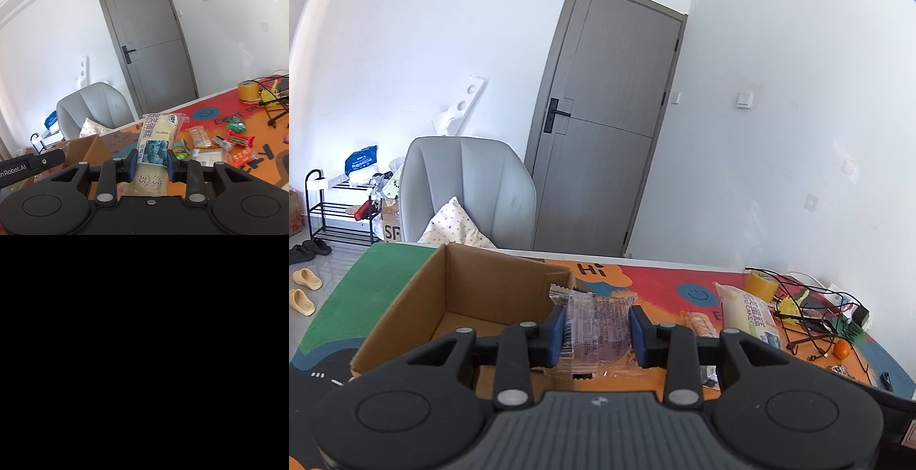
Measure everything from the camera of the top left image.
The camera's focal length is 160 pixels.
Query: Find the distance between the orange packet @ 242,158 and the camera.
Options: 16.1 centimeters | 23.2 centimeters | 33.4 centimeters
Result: 23.2 centimeters
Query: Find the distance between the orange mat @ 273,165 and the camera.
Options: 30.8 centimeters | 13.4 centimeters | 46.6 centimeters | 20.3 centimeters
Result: 20.3 centimeters
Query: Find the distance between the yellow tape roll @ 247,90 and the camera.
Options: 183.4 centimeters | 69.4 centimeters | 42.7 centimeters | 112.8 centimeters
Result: 42.7 centimeters
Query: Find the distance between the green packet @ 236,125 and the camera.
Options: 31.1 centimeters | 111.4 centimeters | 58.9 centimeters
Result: 31.1 centimeters
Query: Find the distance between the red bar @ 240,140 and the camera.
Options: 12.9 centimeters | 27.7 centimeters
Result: 27.7 centimeters
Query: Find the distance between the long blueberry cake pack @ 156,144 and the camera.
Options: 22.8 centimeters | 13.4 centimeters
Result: 13.4 centimeters
